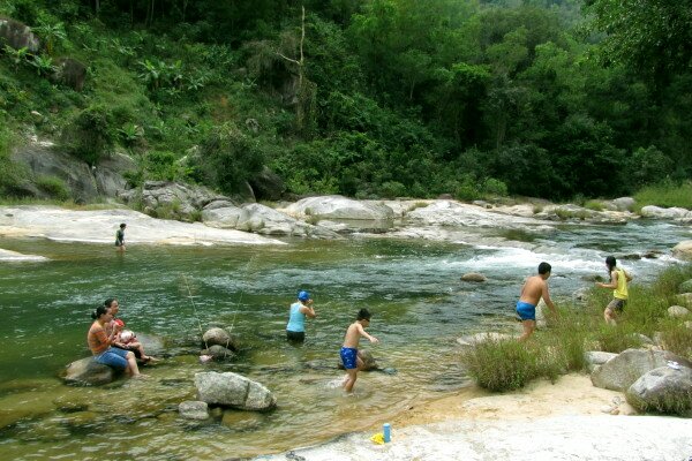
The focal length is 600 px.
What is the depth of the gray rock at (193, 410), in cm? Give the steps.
Edges: (177, 409), (209, 411)
Actual size ≈ 37.4 cm
Size in pixels = sqrt((209 - 177)^2 + (411 - 409)^2) = 32 px
Depth = focal length * actual size / size in pixels = 600 * 37.4 / 32 = 701.2 cm
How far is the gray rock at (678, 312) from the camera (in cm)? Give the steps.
Edges: (667, 311), (690, 312)
Actual size ≈ 38.5 cm
Size in pixels = sqrt((690 - 667)^2 + (312 - 311)^2) = 23 px
Depth = focal length * actual size / size in pixels = 600 * 38.5 / 23 = 1004.3 cm
